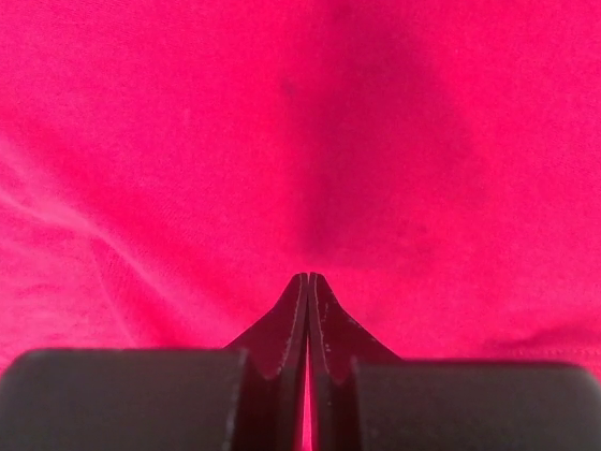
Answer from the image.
**What is the distance between the camera and pixel column 489, row 279 in mm?**
Looking through the camera, pixel column 489, row 279 is about 146 mm away.

**What is the distance between the camera and pixel column 142, row 295 in mm?**
Looking through the camera, pixel column 142, row 295 is about 181 mm away.

**What is the distance between the camera and pixel column 288, row 22 in mm?**
Looking through the camera, pixel column 288, row 22 is about 123 mm away.

**What is the distance between the camera and pixel column 299, row 129 in mm?**
Looking through the camera, pixel column 299, row 129 is about 139 mm away.

**What is the distance between the camera and pixel column 251, row 268 in mm?**
Looking through the camera, pixel column 251, row 268 is about 167 mm away.

